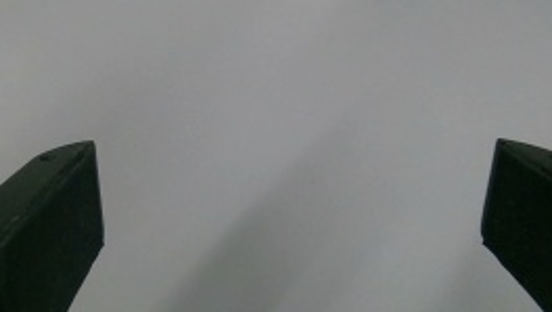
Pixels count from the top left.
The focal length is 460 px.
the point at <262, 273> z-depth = 0.155 m
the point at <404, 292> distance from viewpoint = 0.154 m
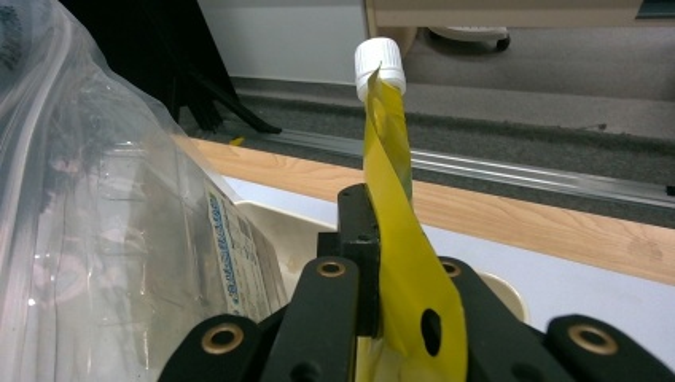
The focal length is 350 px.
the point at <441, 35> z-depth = 1.624 m
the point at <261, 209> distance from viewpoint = 0.284 m
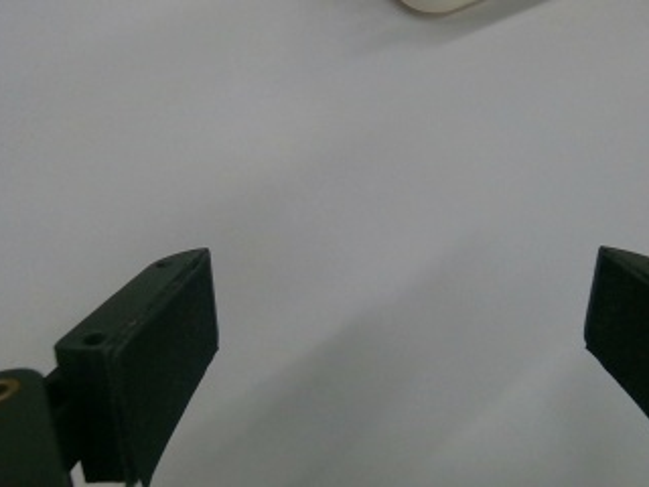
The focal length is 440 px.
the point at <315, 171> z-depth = 0.187 m
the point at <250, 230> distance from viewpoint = 0.173 m
